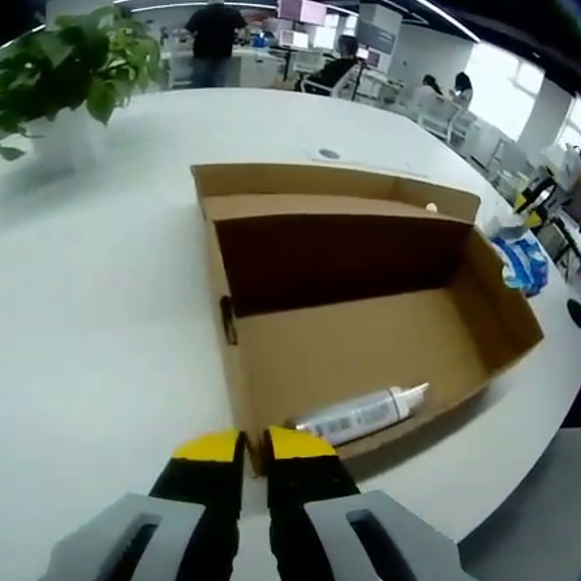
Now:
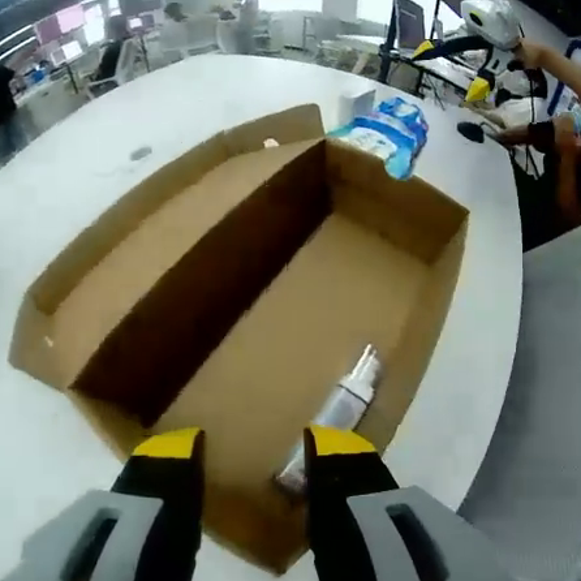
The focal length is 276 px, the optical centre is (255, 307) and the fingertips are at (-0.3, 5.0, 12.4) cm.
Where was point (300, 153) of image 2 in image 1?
[451, 219]
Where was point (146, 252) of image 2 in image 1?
[300, 203]
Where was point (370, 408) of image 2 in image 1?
[401, 425]
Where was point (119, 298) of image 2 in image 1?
[270, 209]
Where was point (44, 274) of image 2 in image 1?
[216, 167]
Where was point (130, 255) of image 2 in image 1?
[288, 200]
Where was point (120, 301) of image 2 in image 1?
[270, 210]
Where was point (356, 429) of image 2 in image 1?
[380, 434]
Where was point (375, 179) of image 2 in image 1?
[490, 273]
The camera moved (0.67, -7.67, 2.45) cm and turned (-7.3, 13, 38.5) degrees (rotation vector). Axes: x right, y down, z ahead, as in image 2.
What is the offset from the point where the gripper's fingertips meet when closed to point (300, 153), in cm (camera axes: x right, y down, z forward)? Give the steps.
In image 1: (451, 219)
Lens distortion: too large to triangulate
Estimated depth ≈ 20.6 cm
Right of the camera ≈ 3.8 cm
Down from the camera ≈ -13.1 cm
Offset = (right, down, depth) − fingertips = (3.8, -13.1, 20.6) − (-0.3, 5.0, 12.4) = (4.1, -18.1, 8.2) cm
Between the fingers? no
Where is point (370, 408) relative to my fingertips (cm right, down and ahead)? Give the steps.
In image 1: (401, 425)
Lens distortion: too large to triangulate
Estimated depth ≈ 17.2 cm
Right of the camera ≈ 8.1 cm
Down from the camera ≈ 7.1 cm
Offset = (right, down, depth) − fingertips = (8.1, 7.1, 17.2) − (-0.3, 5.0, 12.4) = (8.4, 2.1, 4.8) cm
Between the fingers? no
